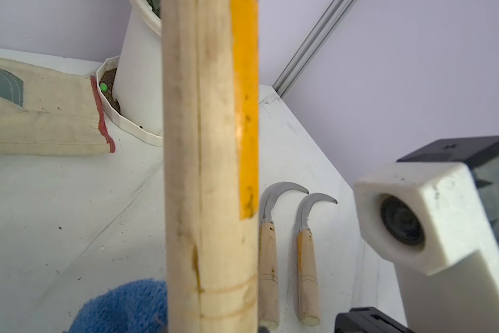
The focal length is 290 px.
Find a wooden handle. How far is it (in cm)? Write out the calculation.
Position in the image: (308, 283)
Edges: (306, 229), (309, 325)
Size in the image = sqrt((309 - 306)**2 + (325 - 229)**2) = 96 px
Real size ~ 12.8 cm
Distance from the camera = focal length * real size / size in the image = 290 * 12.8 / 96 = 38.7 cm
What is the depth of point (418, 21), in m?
0.575
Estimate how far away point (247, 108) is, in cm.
6.3
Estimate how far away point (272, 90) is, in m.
0.728
